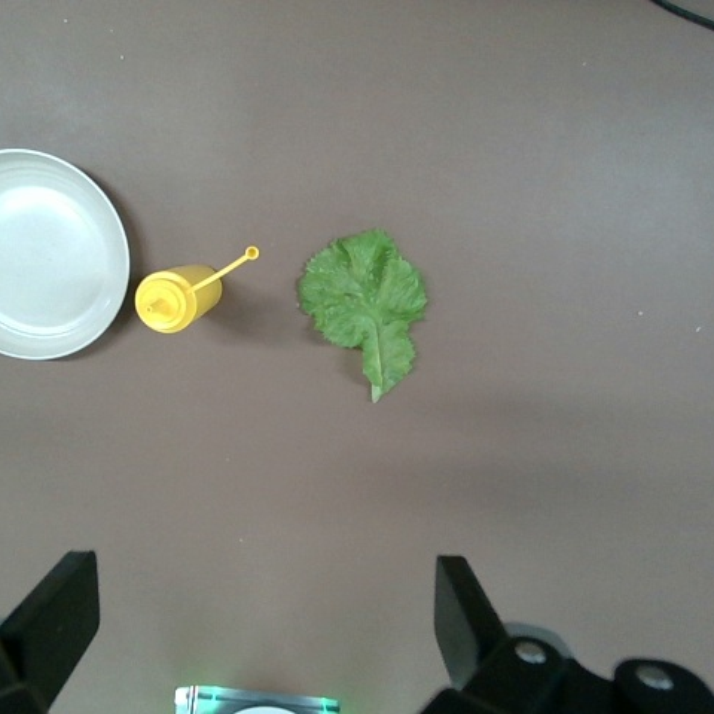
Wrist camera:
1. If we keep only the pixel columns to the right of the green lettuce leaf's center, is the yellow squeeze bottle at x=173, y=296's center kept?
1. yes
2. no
2.
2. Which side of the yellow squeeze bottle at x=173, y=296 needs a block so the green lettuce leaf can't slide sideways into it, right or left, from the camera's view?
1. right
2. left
1.
